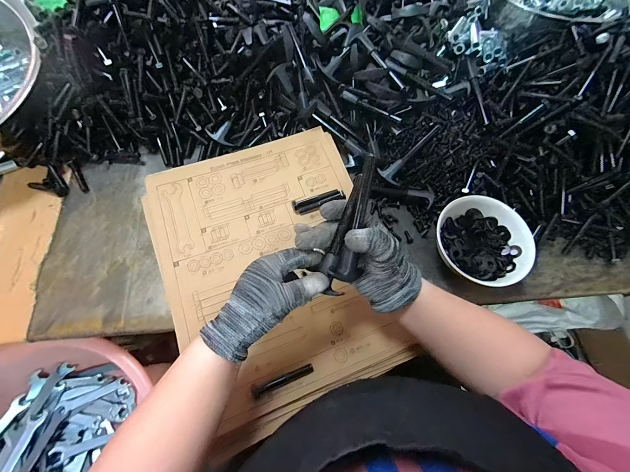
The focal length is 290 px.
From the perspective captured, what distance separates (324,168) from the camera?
1.553 ft

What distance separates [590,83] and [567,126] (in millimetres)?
75

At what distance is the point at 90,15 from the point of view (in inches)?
15.66

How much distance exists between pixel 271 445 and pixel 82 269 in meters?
0.375

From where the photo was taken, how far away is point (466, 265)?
39.7cm

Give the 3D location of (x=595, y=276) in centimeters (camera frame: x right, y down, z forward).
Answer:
(44.9, 6.4, 45.8)

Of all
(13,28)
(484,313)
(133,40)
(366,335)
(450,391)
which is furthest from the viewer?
(13,28)

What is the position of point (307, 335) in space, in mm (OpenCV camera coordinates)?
(-9, 131, 375)

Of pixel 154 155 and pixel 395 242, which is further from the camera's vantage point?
pixel 154 155

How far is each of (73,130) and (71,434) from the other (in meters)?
0.508

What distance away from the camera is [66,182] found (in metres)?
0.469

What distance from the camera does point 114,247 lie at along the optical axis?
1.435 ft

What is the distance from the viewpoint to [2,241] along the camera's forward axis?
0.429 meters

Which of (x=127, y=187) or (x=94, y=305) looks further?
(x=127, y=187)

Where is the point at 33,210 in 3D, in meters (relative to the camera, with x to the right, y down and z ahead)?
(-0.440, -0.040, 0.448)

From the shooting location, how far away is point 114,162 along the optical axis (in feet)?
1.595

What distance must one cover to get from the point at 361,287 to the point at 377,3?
65.9 cm

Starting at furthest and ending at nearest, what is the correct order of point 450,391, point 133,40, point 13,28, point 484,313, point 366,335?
1. point 13,28
2. point 133,40
3. point 366,335
4. point 484,313
5. point 450,391

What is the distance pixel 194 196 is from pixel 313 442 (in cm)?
36.4

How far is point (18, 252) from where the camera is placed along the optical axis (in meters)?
0.422

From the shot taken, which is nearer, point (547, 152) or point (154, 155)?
point (547, 152)

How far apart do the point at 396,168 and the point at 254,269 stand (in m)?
0.315

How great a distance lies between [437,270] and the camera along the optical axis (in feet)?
1.467
